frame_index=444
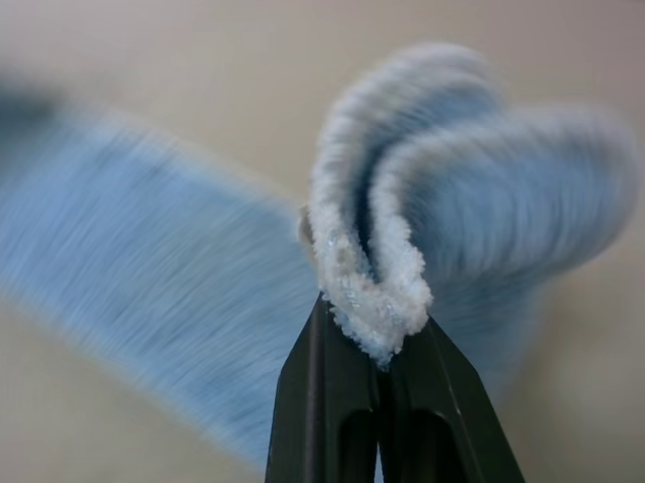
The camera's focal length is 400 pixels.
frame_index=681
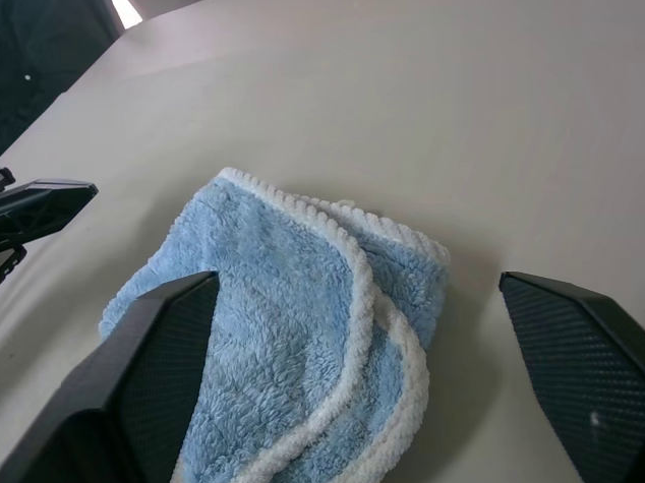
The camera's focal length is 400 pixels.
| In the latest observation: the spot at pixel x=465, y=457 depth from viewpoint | 4.9 inches |
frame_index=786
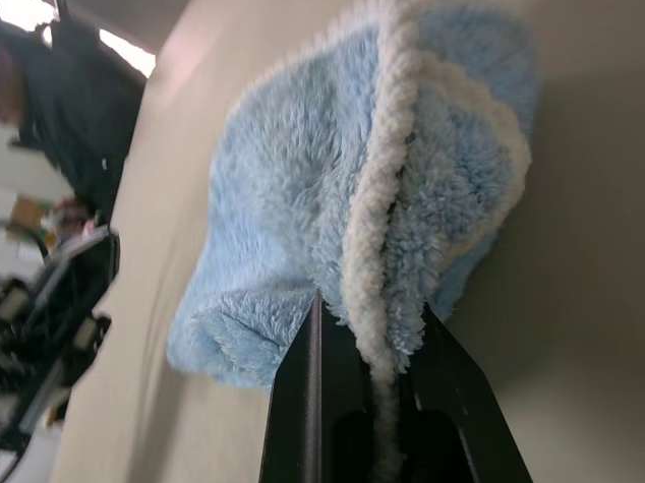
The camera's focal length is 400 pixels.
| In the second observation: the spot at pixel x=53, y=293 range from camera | 11.8 inches |
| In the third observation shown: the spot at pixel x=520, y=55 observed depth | 3.3 inches |
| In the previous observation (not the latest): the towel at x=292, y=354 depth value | 5.6 inches |
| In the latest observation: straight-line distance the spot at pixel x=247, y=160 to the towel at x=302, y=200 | 0.9 inches |
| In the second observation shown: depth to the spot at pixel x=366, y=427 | 4.8 inches |
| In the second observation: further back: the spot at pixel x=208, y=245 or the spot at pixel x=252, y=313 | The spot at pixel x=208, y=245 |
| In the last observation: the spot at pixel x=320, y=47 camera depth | 3.3 inches |
